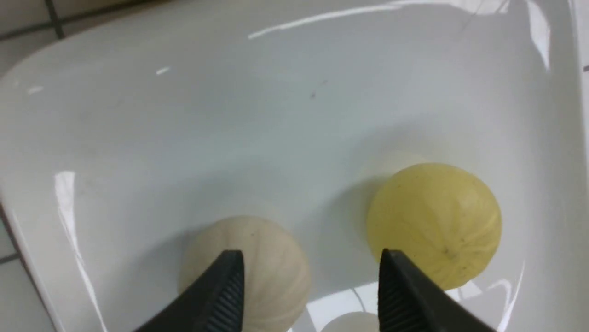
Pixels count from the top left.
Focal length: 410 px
Input: The point at (x=138, y=247) is how far from the camera? In centimetres, please.
Output: 17.4 cm
Input: i need the depth for the point at (x=229, y=180)
In centimetres, please.
Output: 17.6 cm
Input: In this picture, how far from the camera is the point at (x=544, y=287)? In centimetres, please.
Output: 23.1 cm
Input: I'm wondering how far the point at (x=138, y=247) is from the point at (x=82, y=302). In centimetres, please.
Output: 3.0 cm
Input: Let me know the depth of the point at (x=569, y=276). In centimetres, please.
Output: 23.4 cm
Input: Of the point at (x=427, y=286) and the point at (x=188, y=106), which lies nearer to the camera?
Output: the point at (x=427, y=286)
Input: Distance of the point at (x=82, y=302) from the lens? In centimetres, please.
Output: 16.9 cm
